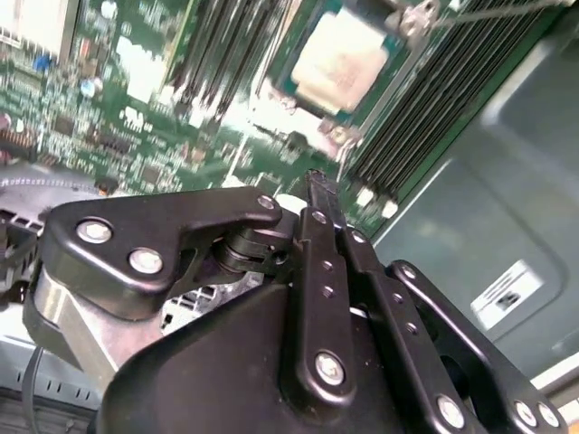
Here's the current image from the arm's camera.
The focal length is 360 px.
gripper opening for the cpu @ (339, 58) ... 0.043 metres
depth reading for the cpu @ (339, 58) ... 0.194 metres
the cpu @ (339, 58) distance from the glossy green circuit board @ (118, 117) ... 0.138 metres
